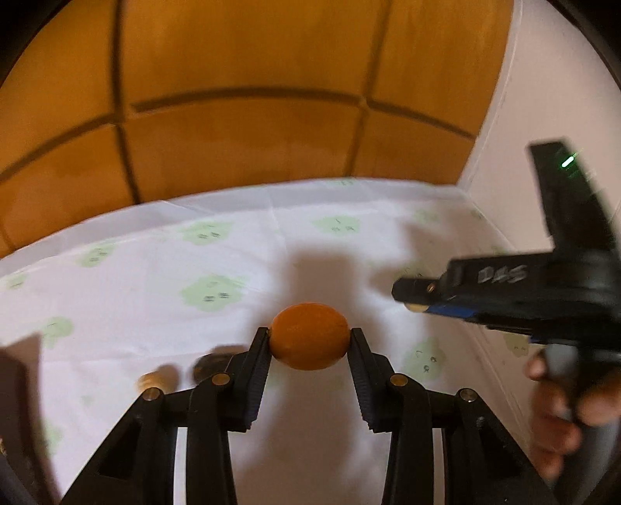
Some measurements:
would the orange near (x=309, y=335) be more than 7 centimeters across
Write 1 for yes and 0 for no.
0
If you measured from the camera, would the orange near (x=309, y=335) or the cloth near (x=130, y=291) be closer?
The orange.
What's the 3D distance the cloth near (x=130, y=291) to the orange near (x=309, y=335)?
About 0.218 meters.
